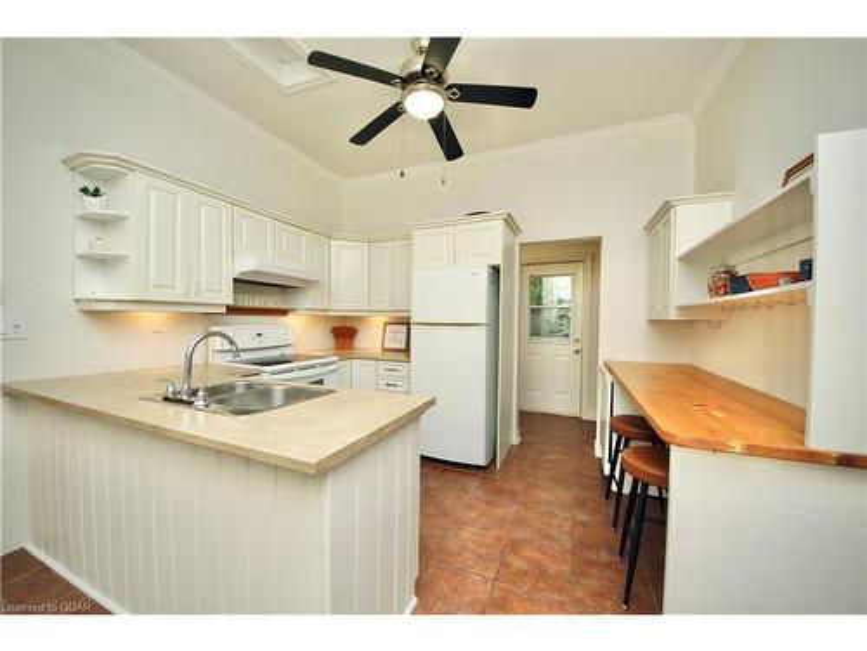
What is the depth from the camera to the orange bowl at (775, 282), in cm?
131.3
